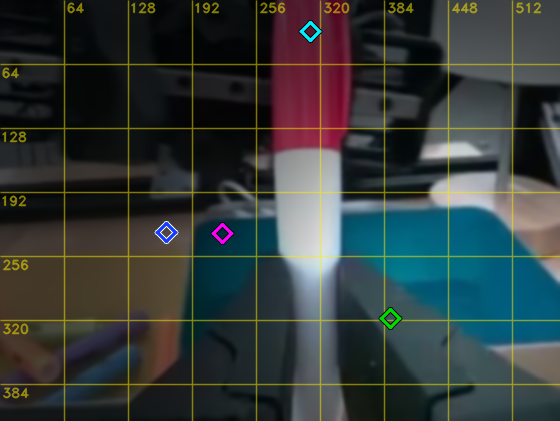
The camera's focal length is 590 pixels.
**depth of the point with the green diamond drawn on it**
8.0 centimetres

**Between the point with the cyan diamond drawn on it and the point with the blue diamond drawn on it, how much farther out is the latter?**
52.7 centimetres

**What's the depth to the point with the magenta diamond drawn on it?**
50.5 centimetres

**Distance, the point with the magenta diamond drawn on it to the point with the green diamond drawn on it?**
43.0 centimetres

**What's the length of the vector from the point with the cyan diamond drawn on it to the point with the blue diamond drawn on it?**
54.4 centimetres

